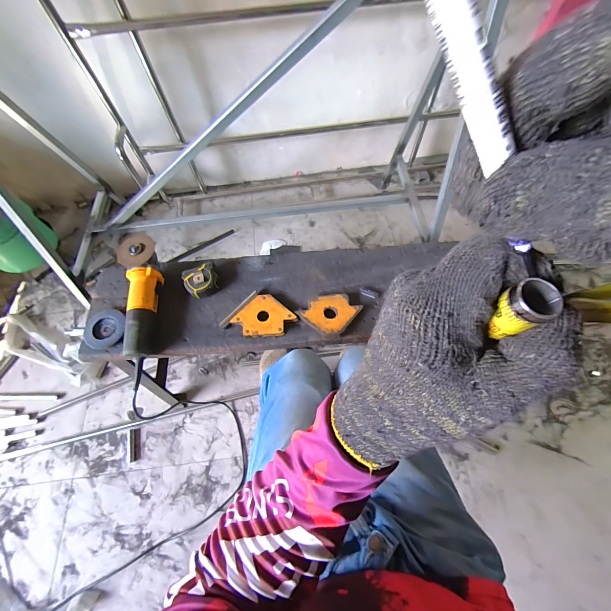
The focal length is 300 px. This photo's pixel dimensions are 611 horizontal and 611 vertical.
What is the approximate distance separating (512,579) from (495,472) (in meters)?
0.240

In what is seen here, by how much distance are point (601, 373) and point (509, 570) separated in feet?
2.217

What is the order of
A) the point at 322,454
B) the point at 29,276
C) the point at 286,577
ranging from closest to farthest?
the point at 322,454 < the point at 286,577 < the point at 29,276

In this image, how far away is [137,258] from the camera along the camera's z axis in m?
0.680

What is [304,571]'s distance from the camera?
220 millimetres

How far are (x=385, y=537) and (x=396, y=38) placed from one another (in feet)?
4.431

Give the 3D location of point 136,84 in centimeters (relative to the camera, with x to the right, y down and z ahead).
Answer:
(-57.5, -75.2, 101.6)

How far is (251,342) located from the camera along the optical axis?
0.678 meters

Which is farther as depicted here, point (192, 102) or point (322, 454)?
point (192, 102)

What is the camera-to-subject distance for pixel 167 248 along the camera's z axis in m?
1.272

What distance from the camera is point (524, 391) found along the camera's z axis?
0.442ft

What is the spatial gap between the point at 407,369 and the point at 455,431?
0.139ft

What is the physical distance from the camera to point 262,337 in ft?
2.210

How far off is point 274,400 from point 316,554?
0.981 ft

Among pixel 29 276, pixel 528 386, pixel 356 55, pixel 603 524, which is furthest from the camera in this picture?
pixel 29 276

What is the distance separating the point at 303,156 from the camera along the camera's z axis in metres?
1.351

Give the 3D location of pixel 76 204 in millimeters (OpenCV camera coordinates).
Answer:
(-1038, -458, 1355)

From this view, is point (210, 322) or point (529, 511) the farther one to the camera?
point (529, 511)

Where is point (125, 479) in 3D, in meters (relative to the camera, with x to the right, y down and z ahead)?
(-0.533, 0.515, 0.884)

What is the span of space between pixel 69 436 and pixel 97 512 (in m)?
0.243

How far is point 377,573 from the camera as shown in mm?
338

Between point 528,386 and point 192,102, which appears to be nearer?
point 528,386

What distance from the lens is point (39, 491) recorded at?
34.07 inches
